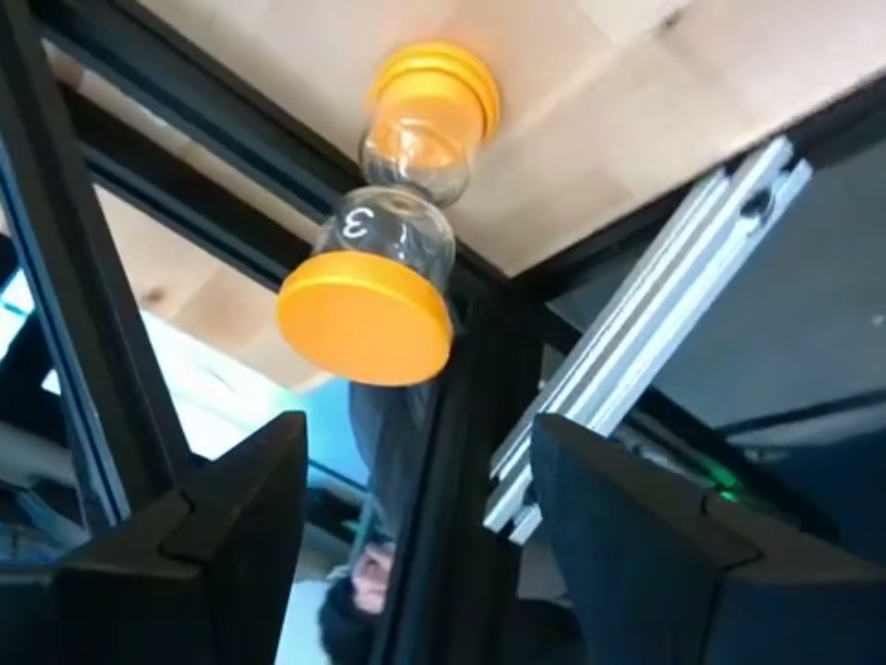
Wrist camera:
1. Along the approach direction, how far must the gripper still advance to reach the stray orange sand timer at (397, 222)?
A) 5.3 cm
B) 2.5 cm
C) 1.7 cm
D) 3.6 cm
A) 5.3 cm
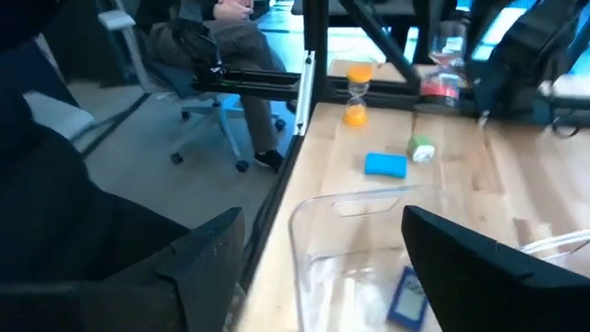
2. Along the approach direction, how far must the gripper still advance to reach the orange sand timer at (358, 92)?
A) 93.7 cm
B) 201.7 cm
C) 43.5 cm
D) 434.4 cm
C) 43.5 cm
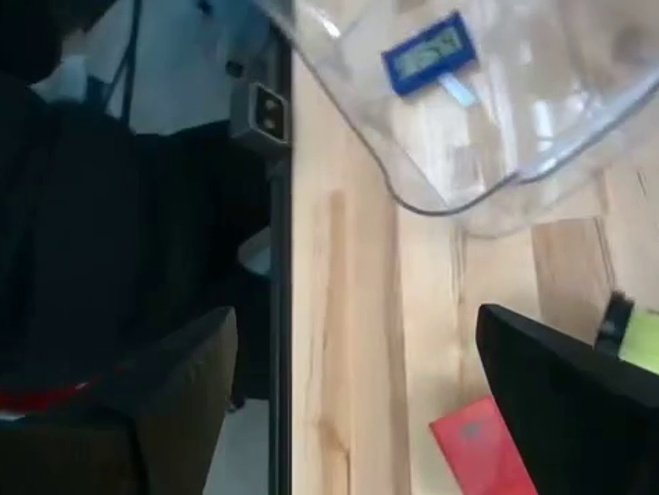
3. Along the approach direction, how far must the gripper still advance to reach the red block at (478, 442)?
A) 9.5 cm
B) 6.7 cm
A) 9.5 cm
